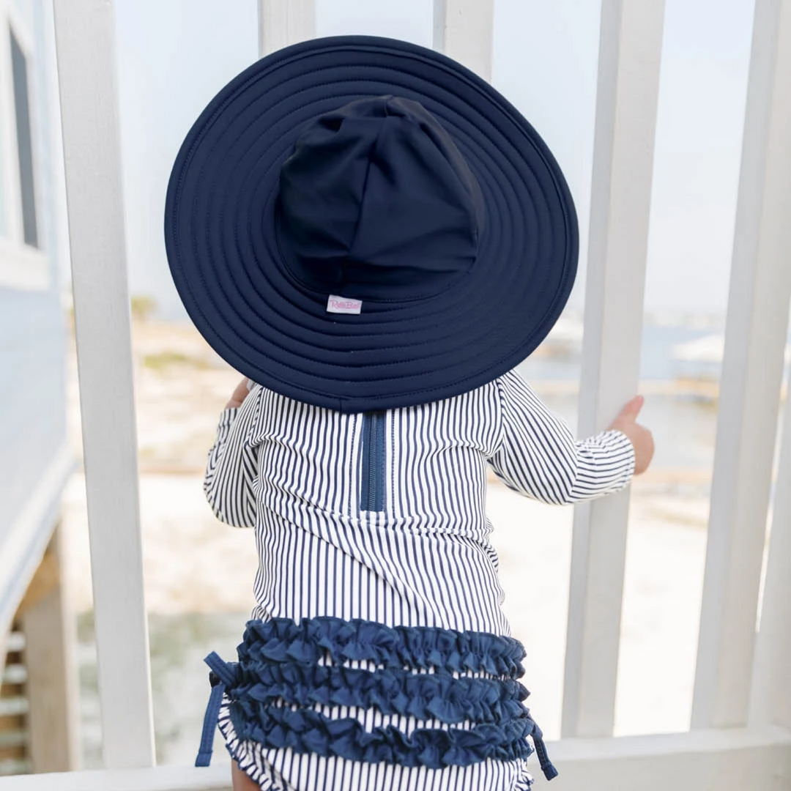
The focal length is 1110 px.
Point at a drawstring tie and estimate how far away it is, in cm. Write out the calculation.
Location: (213, 706)
Edges: (203, 765), (219, 655)
Span in the image = √((219 − 203)² + (765 − 655)²) = 111 px
Real span ≈ 9.2 cm
Depth = focal length × real span / span in the image = 1110 × 9.2 / 111 = 92.0 cm
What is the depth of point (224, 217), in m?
0.908
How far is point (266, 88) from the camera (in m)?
0.918
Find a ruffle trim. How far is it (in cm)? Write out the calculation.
Location: (388, 690)
Edges: (211, 677), (527, 712)
Span in the image = √((527 − 211)² + (712 − 677)²) = 318 px
Real span ≈ 24.6 cm
Depth = focal length × real span / span in the image = 1110 × 24.6 / 318 = 85.9 cm
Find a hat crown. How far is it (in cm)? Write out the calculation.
Location: (379, 203)
Edges: (295, 145), (471, 266)
Span in the image = √((471 − 295)² + (266 − 145)²) = 214 px
Real span ≈ 16.6 cm
Depth = focal length × real span / span in the image = 1110 × 16.6 / 214 = 86.1 cm
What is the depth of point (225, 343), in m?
0.895
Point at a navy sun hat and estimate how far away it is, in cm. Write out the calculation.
Location: (367, 225)
Edges: (171, 178), (573, 276)
Span in the image = √((573 − 171)² + (276 − 178)²) = 414 px
Real span ≈ 33.6 cm
Depth = focal length × real span / span in the image = 1110 × 33.6 / 414 = 90.1 cm
